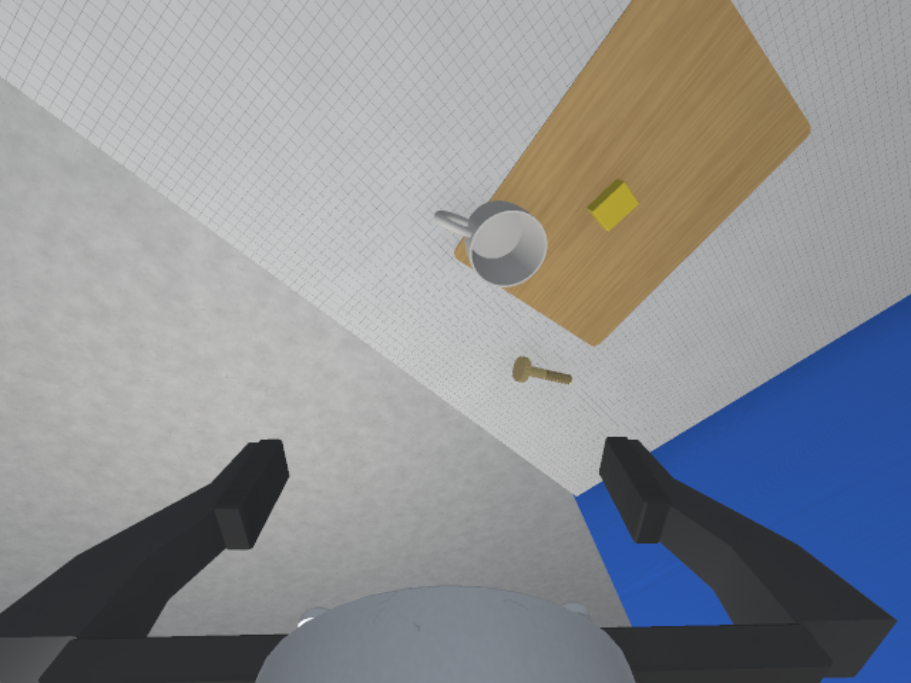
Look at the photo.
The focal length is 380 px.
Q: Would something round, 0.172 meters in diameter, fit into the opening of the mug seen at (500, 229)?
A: nope
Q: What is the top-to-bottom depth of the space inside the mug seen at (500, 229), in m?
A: 0.066 meters
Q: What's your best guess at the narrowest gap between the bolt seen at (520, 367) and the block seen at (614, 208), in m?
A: 0.202 meters
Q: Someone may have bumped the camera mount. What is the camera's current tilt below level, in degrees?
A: 56 deg
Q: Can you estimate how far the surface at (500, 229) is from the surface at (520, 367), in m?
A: 0.205 meters
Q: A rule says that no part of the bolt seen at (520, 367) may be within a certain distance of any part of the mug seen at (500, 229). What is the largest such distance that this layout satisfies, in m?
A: 0.151 meters
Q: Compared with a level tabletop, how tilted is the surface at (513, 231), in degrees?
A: 1 deg
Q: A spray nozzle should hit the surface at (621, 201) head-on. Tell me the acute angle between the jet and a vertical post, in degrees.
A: 0 deg
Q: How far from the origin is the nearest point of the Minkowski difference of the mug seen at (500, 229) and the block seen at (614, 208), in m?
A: 0.075 meters
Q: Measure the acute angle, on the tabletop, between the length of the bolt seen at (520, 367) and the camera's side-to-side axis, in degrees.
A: 20 deg
